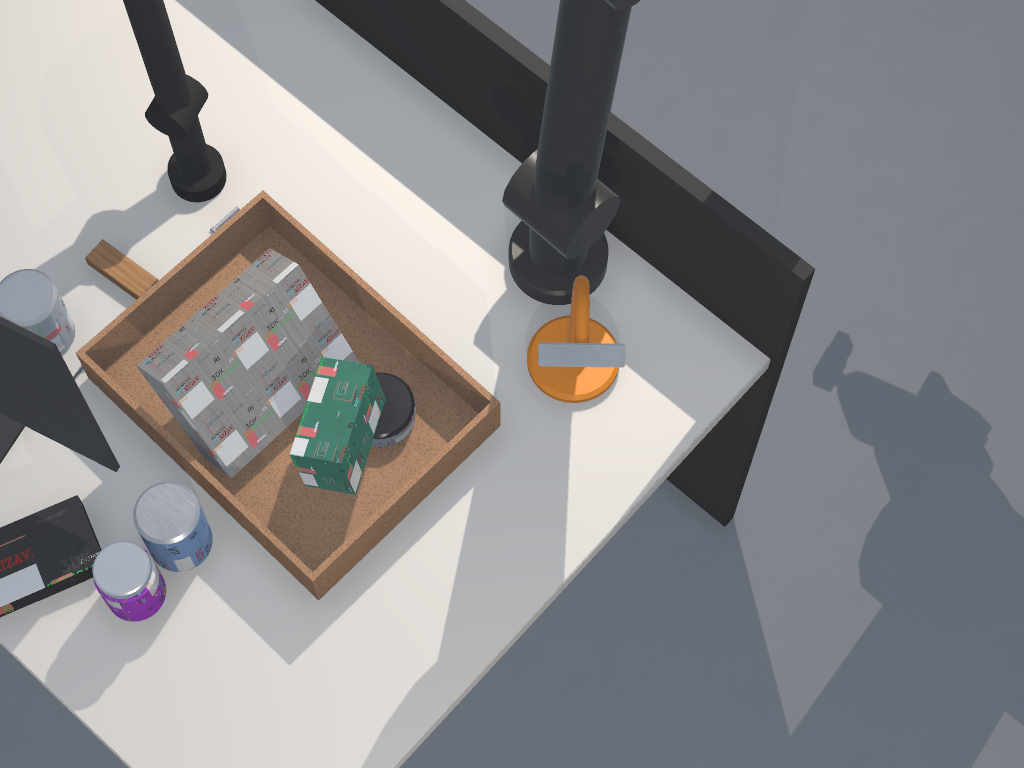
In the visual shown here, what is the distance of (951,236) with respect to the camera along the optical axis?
3.096 m

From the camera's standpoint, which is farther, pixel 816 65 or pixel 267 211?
pixel 816 65

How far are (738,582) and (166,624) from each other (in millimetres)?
984

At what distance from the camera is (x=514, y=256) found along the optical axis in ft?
7.731

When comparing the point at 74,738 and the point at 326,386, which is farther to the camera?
the point at 74,738

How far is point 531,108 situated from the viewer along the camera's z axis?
2.306m

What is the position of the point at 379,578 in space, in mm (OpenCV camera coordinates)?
(-153, 224, 2234)

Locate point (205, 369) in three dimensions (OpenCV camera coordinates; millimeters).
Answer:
(-343, -16, 2166)

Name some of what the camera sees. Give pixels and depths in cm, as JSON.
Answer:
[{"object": "block", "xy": [120, 269], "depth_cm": 236.5}, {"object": "can", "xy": [37, 306], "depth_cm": 224.6}]

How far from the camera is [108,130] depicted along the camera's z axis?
246.4 cm

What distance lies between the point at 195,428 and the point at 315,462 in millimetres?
145

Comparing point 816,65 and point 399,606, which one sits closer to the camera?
point 399,606

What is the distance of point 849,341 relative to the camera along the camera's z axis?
302.4 cm

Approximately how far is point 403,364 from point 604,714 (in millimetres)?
728

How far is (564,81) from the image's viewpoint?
199.3cm

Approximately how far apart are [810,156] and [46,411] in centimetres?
150.8

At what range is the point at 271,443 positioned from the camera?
2.295 meters

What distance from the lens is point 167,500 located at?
7.067 feet
